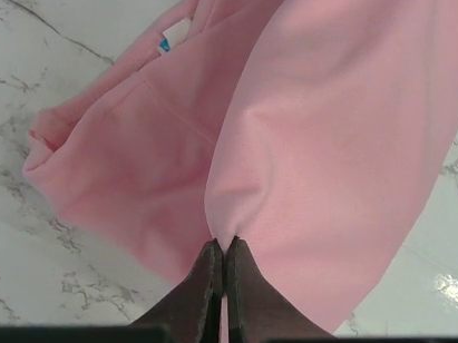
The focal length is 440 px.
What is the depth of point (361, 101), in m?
0.193
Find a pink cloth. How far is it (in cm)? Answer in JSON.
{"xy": [356, 84], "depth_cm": 19.0}
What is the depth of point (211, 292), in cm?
9.8
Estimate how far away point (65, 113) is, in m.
0.243
